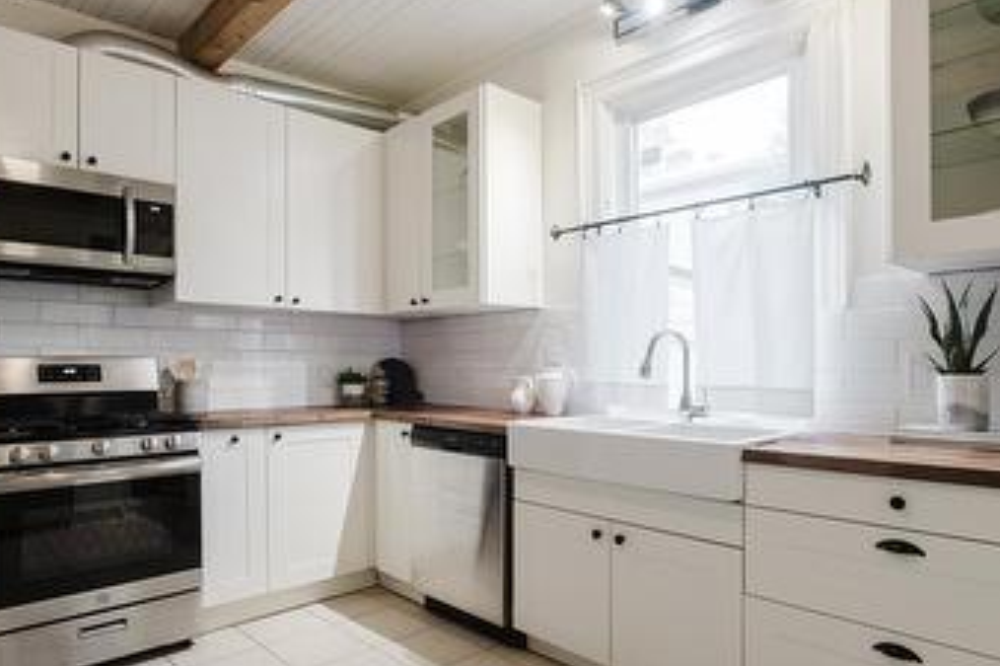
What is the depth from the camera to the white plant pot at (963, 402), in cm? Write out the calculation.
Opposite edges: (963, 372), (963, 432)
Real size across the line of sight ≈ 16.7 cm
Apparent size = 432 - 372 = 60 px
Focal length ≈ 670 px
Distance from the camera = focal length · real size / apparent size = 670 · 16.7 / 60 = 186.5 cm
